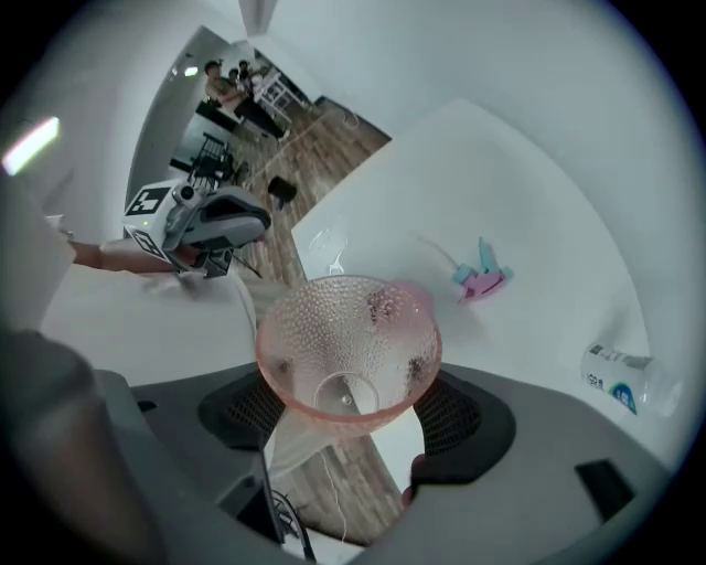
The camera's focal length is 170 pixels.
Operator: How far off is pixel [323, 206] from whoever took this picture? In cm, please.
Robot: Roughly 43.2 cm.
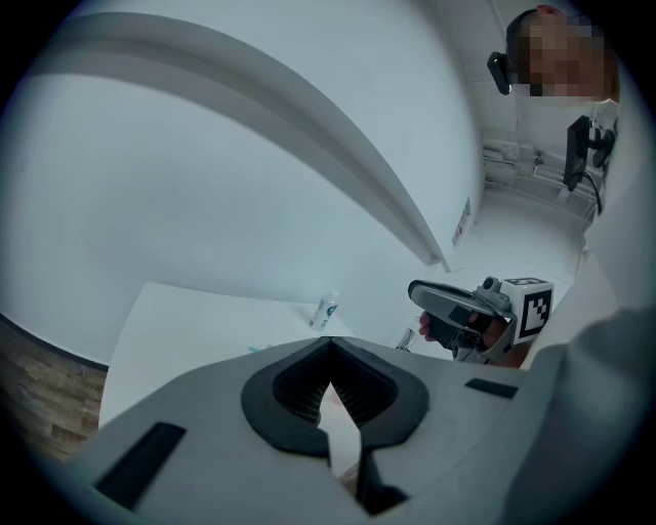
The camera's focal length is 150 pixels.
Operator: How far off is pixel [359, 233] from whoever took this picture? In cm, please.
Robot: Roughly 82.5 cm.
